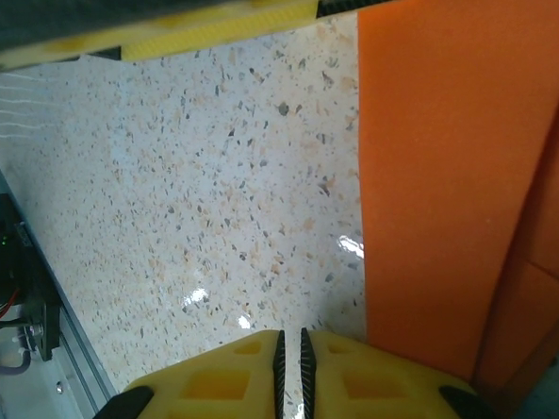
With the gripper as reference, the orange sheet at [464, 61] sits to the right.
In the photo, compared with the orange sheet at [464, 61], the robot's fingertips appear lower.
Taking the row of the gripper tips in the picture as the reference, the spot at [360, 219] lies above it.
